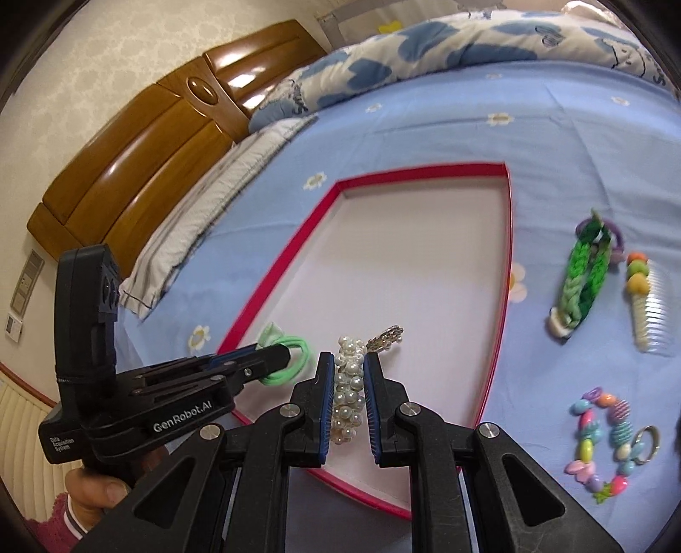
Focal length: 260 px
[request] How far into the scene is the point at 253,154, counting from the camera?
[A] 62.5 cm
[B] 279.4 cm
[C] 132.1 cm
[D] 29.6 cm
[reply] A
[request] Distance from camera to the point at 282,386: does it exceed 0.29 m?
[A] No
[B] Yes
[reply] A
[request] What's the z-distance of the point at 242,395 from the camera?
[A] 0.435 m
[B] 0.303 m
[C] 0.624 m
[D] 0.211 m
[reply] D
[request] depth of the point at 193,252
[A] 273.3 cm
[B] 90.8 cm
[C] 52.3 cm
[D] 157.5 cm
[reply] C
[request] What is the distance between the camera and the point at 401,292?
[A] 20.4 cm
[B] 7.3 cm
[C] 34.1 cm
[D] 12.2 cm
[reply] A
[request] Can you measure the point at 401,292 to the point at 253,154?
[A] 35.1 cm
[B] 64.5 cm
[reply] B
